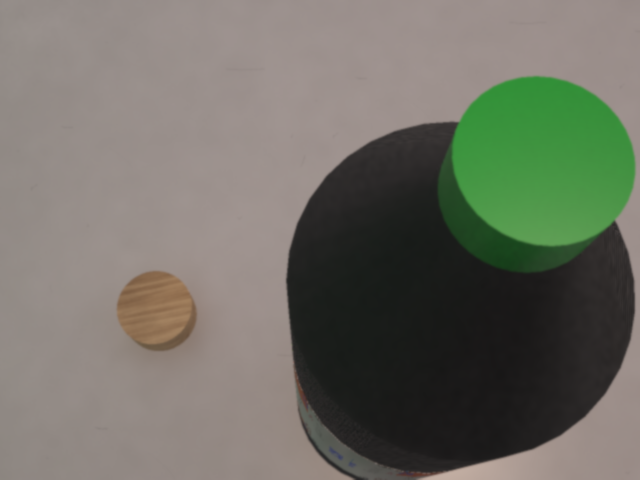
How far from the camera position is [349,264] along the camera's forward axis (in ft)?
0.609

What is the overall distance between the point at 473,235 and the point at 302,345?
7.5 centimetres

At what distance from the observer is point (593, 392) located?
19.9cm

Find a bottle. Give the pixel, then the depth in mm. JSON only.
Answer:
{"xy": [464, 284], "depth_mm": 160}

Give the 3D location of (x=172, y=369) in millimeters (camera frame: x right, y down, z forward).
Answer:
(-76, 67, 437)

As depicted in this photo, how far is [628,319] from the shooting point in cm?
20.4

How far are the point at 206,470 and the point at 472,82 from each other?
261 millimetres

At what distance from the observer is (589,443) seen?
0.429 m

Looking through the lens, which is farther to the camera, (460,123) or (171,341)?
(171,341)

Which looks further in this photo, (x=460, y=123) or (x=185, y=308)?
(x=185, y=308)

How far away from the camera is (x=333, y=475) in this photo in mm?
422

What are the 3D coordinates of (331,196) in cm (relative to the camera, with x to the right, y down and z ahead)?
(0.3, -1.1, 20.6)

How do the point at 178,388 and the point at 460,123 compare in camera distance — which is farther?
the point at 178,388

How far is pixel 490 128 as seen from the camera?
0.457ft

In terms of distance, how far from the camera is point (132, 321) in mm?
424

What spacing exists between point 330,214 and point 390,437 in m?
0.055

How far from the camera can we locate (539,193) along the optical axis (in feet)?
0.446

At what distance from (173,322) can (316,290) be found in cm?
23.9
